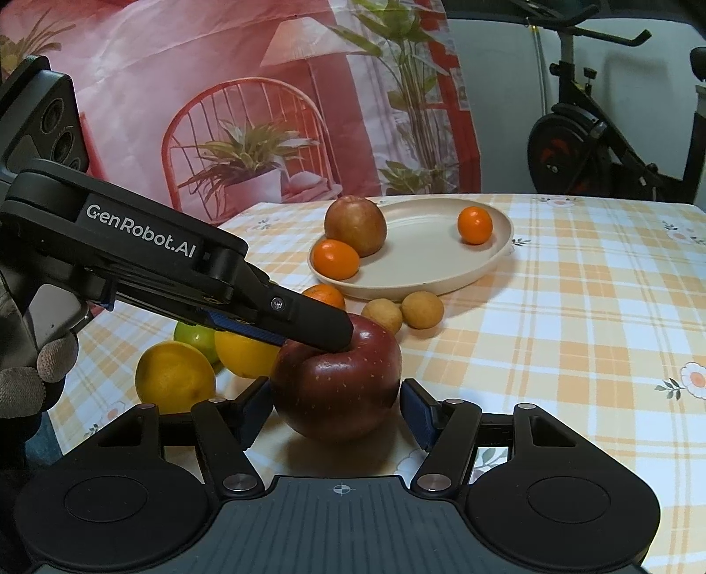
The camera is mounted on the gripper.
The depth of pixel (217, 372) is 24.5 centimetres.
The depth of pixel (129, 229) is 7.3 centimetres.
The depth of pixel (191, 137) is 62.7 centimetres.
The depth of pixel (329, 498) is 5.4 centimetres.
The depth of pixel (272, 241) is 46.8 centimetres.
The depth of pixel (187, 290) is 8.8 centimetres.
